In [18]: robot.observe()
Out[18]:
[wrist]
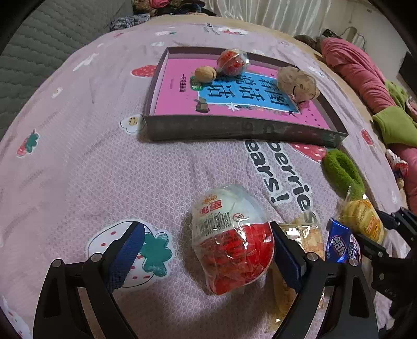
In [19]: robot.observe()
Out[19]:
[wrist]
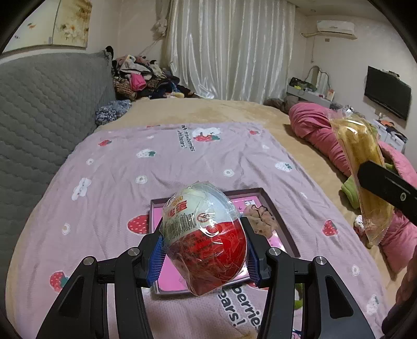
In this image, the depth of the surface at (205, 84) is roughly 2.103 metres.
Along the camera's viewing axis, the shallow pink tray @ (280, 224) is 0.358 metres out.
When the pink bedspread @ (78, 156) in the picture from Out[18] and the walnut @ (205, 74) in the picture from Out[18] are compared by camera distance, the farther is the walnut.
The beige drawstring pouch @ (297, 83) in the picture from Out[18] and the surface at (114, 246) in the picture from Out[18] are 0.311 metres apart.
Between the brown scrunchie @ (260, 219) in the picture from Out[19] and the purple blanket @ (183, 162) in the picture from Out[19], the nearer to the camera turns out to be the brown scrunchie.
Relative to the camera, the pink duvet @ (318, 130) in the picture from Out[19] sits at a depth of 0.703 metres.
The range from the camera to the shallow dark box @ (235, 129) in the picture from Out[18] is 0.171 metres.
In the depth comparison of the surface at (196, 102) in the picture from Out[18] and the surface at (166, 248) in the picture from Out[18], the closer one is the surface at (166, 248) in the picture from Out[18].
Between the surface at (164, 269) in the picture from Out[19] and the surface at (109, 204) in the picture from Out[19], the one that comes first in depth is the surface at (164, 269) in the picture from Out[19].
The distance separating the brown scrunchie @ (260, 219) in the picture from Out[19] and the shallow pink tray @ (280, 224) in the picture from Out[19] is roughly 0.070 metres.
